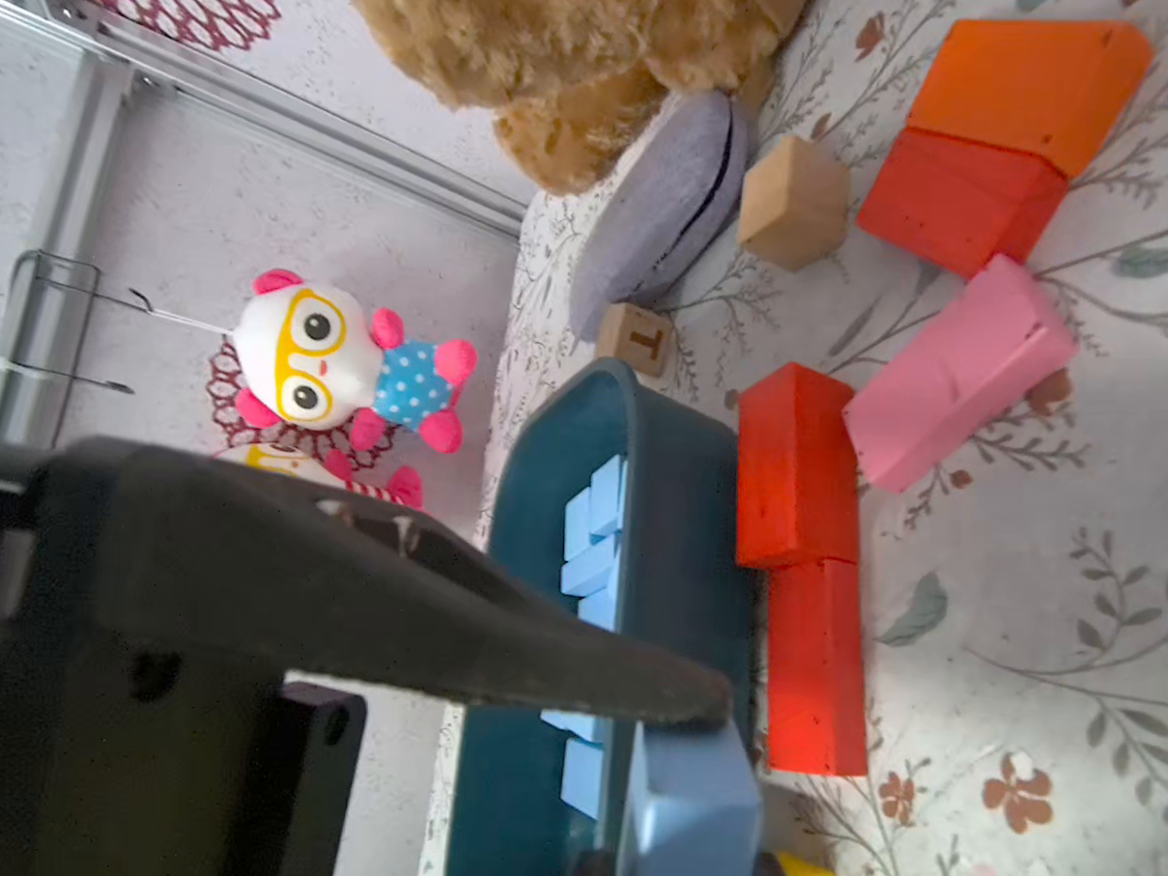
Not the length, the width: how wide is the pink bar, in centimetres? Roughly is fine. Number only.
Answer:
3
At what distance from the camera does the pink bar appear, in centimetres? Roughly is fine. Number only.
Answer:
17
